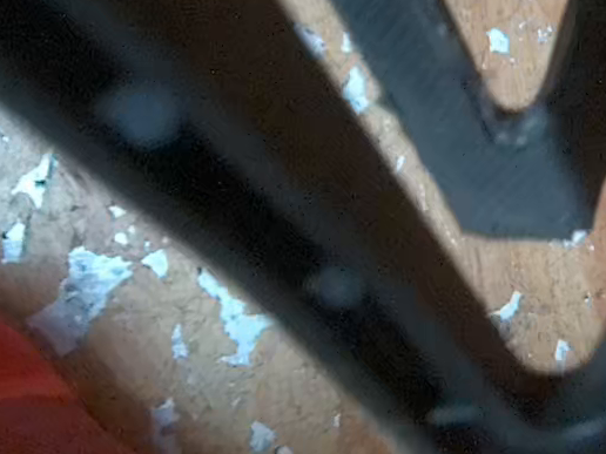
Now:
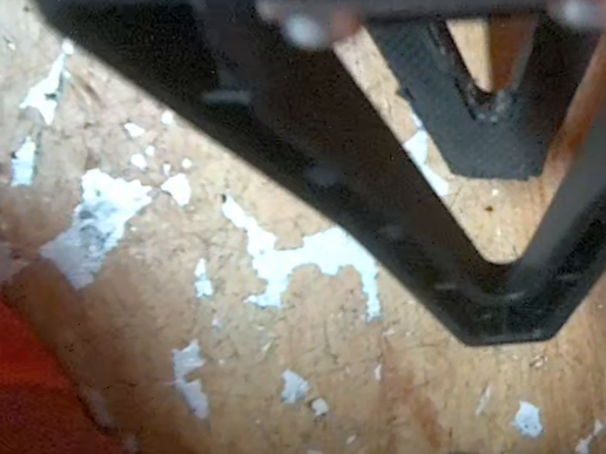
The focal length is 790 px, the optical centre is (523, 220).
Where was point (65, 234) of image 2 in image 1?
[51, 305]
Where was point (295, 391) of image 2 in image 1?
[262, 440]
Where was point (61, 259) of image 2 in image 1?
[48, 329]
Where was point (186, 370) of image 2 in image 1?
[162, 425]
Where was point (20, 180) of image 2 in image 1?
[10, 257]
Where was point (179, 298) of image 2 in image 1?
[156, 360]
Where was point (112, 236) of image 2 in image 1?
[95, 306]
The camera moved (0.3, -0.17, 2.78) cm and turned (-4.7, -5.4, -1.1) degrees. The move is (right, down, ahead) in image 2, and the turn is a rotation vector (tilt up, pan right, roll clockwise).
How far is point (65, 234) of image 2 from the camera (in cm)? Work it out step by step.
Match in image 1: (51, 305)
Lens distortion: small
Without the rotation = (51, 305) rotated by (4.7, 5.4, 1.1) degrees = (148, 229)
Parallax in x = 148 - 65 = 83 px
Pixels from centre = 148 - 523 = -375 px
Depth = (focal length * move right - pixels from centre * move ahead) / parallax = (790 * 0.3 - (-375) * 2.78) / 83 = (237 - (-1042.5)) / 83 = 1279.5 / 83 = 15.4 cm
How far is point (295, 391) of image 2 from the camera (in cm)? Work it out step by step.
Match in image 1: (262, 440)
Lens distortion: small, but non-square pixels can throw off triangulation
Depth ≈ 15.5 cm
